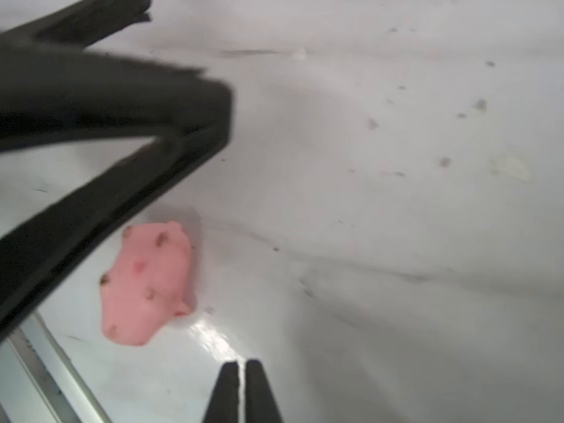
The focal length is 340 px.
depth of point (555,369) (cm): 12.6
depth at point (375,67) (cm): 14.8
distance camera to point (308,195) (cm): 14.5
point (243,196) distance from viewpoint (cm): 14.9
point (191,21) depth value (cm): 16.6
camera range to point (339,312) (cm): 13.7
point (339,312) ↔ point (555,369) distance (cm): 6.8
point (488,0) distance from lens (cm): 14.5
